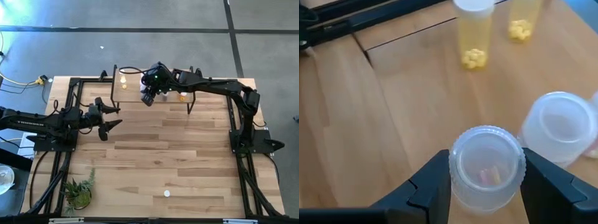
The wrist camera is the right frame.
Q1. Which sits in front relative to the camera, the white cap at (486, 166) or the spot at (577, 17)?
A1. the white cap at (486, 166)

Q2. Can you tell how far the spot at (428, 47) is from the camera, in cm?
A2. about 21.4 centimetres

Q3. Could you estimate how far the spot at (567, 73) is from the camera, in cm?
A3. about 18.9 centimetres

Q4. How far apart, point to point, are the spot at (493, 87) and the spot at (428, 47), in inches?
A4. about 2.8 inches

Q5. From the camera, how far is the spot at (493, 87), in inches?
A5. about 7.4 inches

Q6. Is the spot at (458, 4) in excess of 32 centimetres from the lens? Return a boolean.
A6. false

